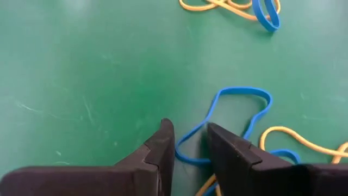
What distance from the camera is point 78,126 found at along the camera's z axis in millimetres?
107

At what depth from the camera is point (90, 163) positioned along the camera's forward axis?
0.322 ft

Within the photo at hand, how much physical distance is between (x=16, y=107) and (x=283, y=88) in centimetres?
18.3

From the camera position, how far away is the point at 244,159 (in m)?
0.066

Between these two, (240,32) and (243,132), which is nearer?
(243,132)

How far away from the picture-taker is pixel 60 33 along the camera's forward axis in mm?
140

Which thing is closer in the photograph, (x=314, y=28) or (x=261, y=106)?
(x=261, y=106)

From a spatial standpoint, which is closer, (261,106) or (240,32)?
(261,106)

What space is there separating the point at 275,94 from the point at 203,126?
0.060 meters

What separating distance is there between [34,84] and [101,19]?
0.244 ft

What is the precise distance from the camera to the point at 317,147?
0.110 meters

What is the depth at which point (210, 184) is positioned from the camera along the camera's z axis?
0.097 meters

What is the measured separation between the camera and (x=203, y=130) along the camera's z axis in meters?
0.111

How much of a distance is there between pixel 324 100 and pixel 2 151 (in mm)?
211

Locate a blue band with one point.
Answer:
(239, 90)

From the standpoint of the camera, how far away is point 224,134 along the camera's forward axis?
8.8 centimetres

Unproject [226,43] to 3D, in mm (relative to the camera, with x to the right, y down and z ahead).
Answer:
(42, -46, 148)

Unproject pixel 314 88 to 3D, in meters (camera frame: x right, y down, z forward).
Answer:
(0.106, -0.009, 0.134)
